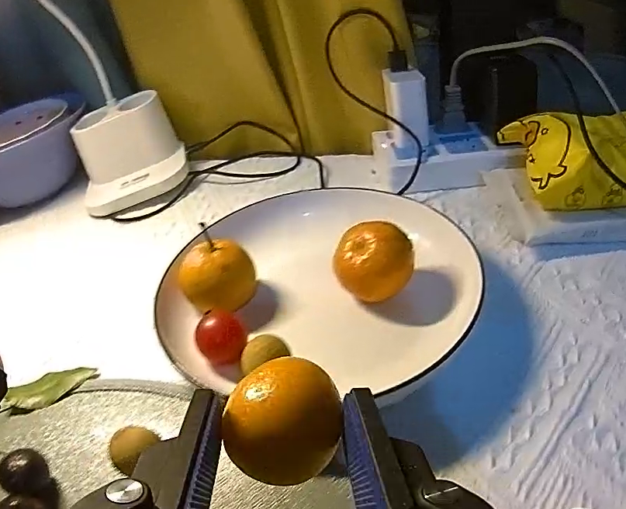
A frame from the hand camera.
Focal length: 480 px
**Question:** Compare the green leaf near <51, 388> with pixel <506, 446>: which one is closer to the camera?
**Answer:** pixel <506, 446>

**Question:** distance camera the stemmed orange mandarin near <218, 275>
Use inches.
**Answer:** 9.9 in

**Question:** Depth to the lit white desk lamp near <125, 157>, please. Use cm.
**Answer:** 41.5 cm

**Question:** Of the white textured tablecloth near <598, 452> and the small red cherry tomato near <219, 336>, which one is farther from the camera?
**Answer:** the small red cherry tomato

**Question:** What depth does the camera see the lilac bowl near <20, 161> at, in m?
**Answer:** 0.379 m

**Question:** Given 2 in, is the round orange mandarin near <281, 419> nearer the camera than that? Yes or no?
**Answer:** no

